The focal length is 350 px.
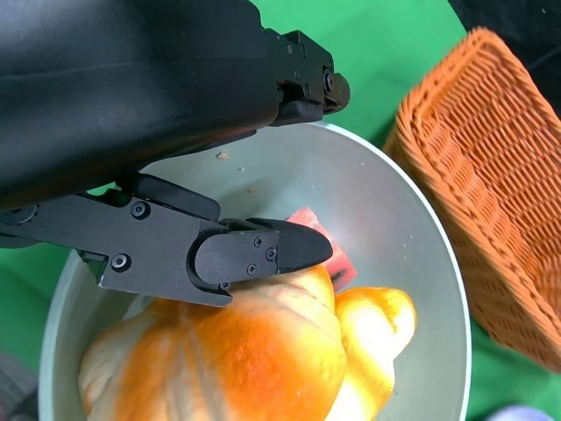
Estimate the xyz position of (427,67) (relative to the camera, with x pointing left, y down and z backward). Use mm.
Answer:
(-157, -161, -379)

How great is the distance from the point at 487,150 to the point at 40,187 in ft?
1.292

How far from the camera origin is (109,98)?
6.4cm

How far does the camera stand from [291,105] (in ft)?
0.442

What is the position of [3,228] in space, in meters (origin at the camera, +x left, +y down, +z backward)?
(0.062, 0.004, -0.074)

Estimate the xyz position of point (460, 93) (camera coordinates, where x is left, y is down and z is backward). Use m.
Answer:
(-0.172, -0.116, -0.335)

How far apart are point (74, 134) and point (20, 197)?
0.050ft

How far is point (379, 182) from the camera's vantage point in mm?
219

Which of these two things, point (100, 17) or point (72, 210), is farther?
point (72, 210)

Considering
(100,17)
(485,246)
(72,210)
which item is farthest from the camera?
(485,246)

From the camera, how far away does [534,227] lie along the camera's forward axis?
365 mm

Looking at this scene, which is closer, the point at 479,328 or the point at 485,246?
the point at 485,246

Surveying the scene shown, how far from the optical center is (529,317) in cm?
24.3

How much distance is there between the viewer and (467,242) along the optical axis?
24.2 cm

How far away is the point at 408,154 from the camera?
0.232 meters

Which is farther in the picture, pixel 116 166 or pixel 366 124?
pixel 366 124

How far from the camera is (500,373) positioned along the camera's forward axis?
31.9 centimetres

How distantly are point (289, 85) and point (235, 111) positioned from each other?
4.9 cm

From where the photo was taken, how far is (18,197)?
6.1 cm

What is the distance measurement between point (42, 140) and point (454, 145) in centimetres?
38.0

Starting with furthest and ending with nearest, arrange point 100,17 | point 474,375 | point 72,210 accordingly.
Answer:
point 474,375 > point 72,210 > point 100,17

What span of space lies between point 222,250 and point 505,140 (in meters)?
0.345
